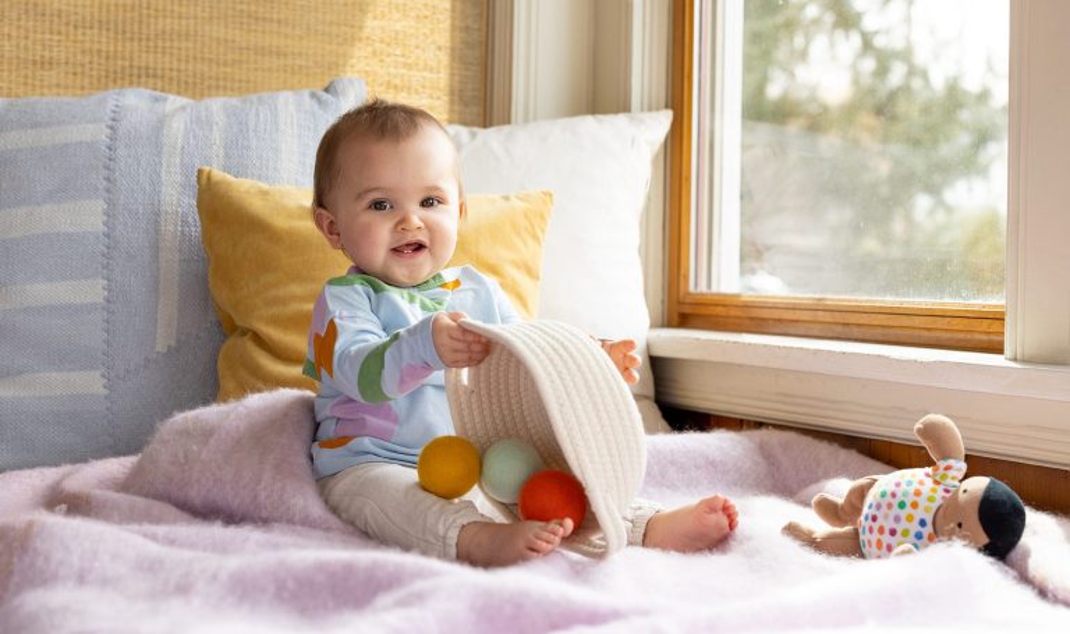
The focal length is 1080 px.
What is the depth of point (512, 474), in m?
1.075
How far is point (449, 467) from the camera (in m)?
1.062
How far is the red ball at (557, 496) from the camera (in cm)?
103.2
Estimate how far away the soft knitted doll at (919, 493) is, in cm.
105.6
